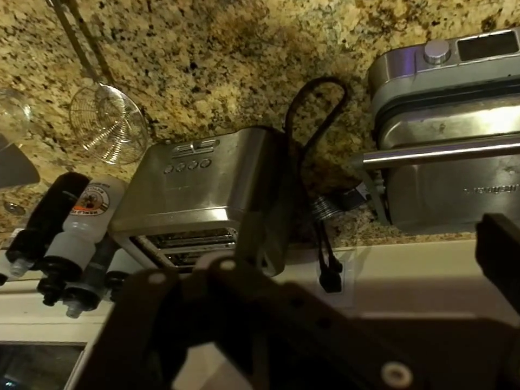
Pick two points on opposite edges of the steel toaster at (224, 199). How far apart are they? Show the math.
Real size ≈ 29.3 cm
Edge pixels: (125, 195), (295, 202)
Apparent size = √((295 − 125)² + (202 − 195)²) = 170 px
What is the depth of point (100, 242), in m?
0.780
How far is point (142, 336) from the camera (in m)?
0.086
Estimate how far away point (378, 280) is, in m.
0.687
